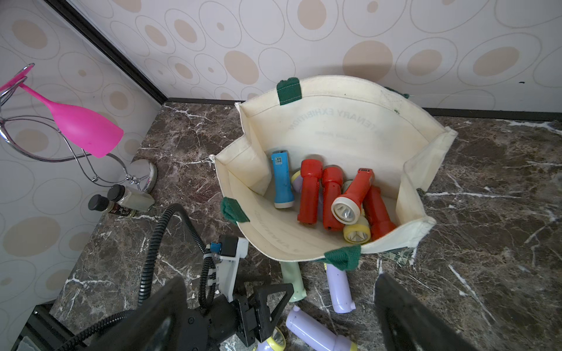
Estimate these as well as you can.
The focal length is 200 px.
Input: How much does the wrist need to advance for the fingertips to be even with the bag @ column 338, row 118? Tell me briefly.
Output: Around 28.5 centimetres forward.
Input: Euclidean distance, fingertips → the blue flashlight @ column 279, row 156? Tell me briefly.
Output: approx 34.6 centimetres
Input: Please estimate the fingertips' distance from the topmost red flashlight @ column 346, row 206. Tell me briefly.
Output: Estimated at 26.2 centimetres.
Input: Relative to the claw's center line in the wrist camera, how far up or down is the bag? Tell me briefly.
Output: Nudge it 1.5 centimetres up.
Input: Determine the left-right offset of the bag from the fingertips. Tell me briefly.
Output: Estimate: 9.9 centimetres right.
